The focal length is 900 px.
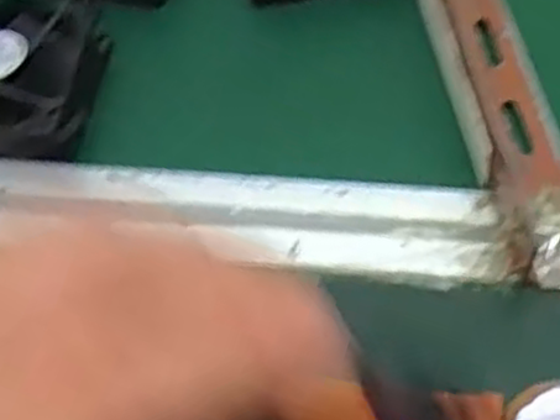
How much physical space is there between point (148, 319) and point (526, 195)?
0.25 metres

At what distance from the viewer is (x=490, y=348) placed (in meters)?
0.35

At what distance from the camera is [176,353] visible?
0.15 meters

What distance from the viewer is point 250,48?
1.586 feet

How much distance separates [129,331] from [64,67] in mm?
279

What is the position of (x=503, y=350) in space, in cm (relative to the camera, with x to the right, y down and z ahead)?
(8.9, 5.6, 34.6)

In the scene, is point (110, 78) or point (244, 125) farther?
point (244, 125)

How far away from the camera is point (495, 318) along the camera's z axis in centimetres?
34.6

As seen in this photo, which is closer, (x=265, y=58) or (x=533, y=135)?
(x=533, y=135)

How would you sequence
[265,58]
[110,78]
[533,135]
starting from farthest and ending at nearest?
[265,58], [110,78], [533,135]

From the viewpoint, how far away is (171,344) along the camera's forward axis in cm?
14.7

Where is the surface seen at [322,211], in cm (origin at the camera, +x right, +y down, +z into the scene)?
(1.8, 0.1, 37.2)

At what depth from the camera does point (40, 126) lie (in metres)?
0.39

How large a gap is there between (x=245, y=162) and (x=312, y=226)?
0.467 feet

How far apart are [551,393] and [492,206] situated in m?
0.09

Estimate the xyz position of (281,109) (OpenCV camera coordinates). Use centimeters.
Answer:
(0.1, -5.5, 50.1)

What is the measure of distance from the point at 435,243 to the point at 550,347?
61 millimetres

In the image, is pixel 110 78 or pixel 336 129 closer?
pixel 110 78

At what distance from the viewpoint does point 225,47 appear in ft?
1.56

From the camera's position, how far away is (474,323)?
347 mm

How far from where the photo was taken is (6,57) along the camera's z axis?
409 mm

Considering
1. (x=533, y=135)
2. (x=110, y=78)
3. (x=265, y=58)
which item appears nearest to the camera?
(x=533, y=135)
